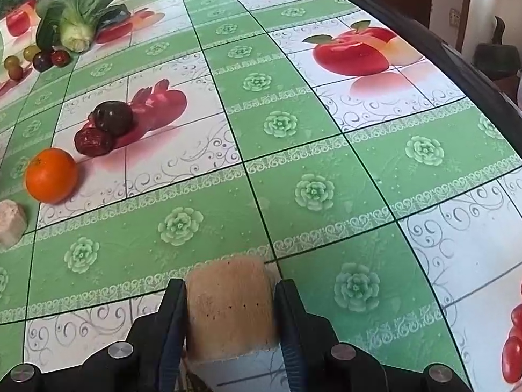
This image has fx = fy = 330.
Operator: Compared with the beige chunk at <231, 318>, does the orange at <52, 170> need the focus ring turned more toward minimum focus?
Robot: no
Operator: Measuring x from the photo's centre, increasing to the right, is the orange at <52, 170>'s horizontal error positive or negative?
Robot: negative
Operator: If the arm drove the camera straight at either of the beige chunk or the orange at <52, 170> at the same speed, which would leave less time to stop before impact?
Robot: the beige chunk
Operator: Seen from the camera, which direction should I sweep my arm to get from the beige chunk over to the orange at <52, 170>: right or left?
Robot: left
